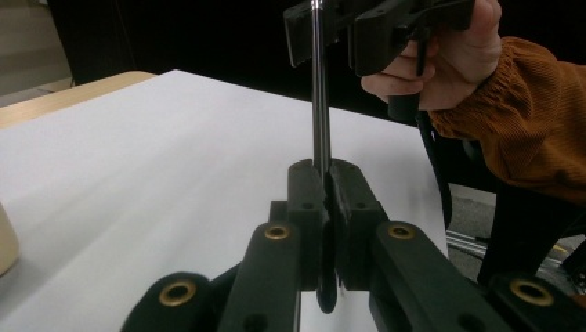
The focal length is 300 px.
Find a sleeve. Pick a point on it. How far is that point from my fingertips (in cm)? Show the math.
Where the fingertips would meet: pixel (319, 185), depth ≈ 11.4 cm
Sleeve: pixel (521, 114), depth ≈ 27.2 cm
Forward = object depth - fingertip depth = 27.2 - 11.4 = 15.8 cm
Right of the fingertips ≈ 19.9 cm
Down from the fingertips ≈ -5.5 cm
Straight-line distance = √(forward² + right² + down²) = √(15.8² + 19.9² + (-5.5)²) = 26.0 cm
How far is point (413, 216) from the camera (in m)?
0.307
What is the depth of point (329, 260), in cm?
8.4
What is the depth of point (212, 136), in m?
0.393
